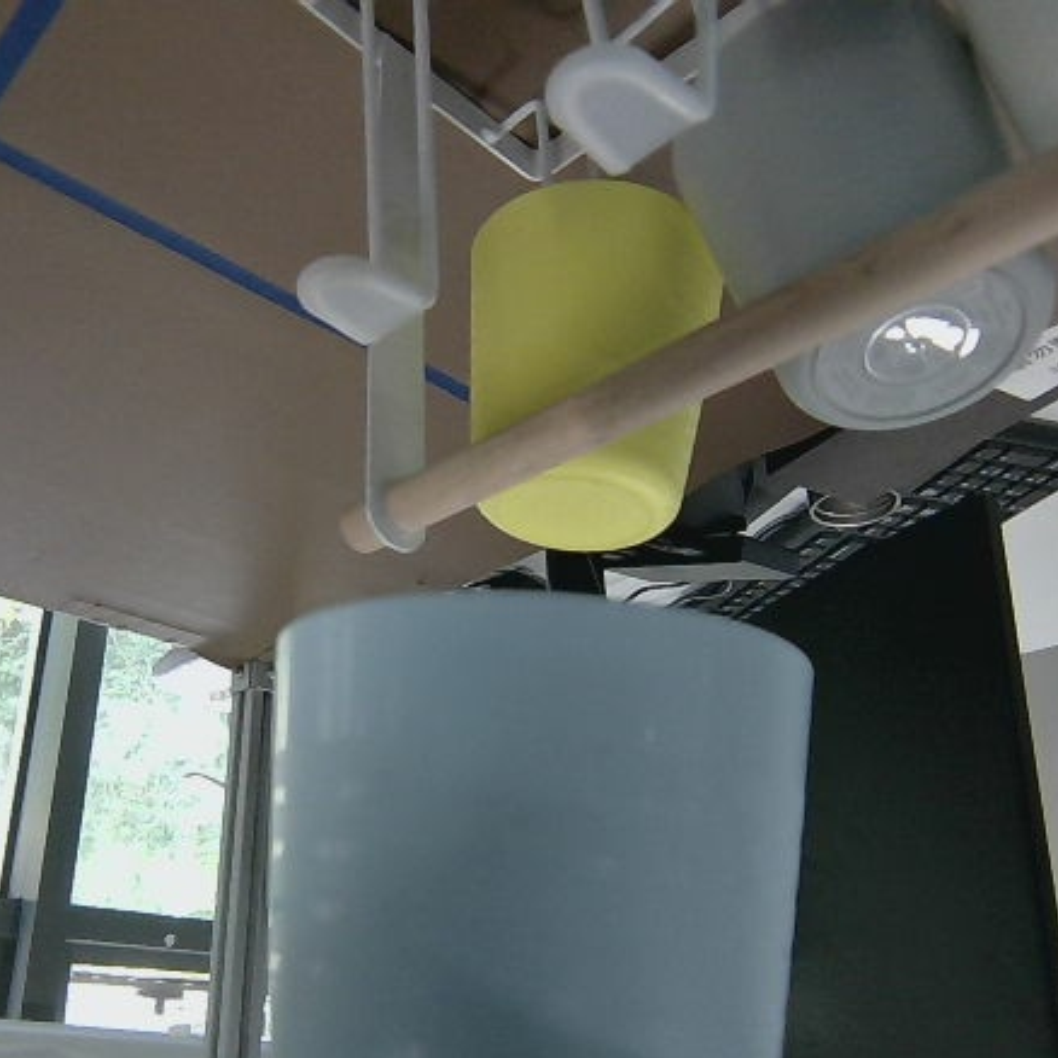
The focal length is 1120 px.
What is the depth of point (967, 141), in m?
0.232
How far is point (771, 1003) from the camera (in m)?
0.116
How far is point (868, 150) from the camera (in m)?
0.236
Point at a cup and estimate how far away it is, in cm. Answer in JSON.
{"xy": [539, 795], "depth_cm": 10.4}
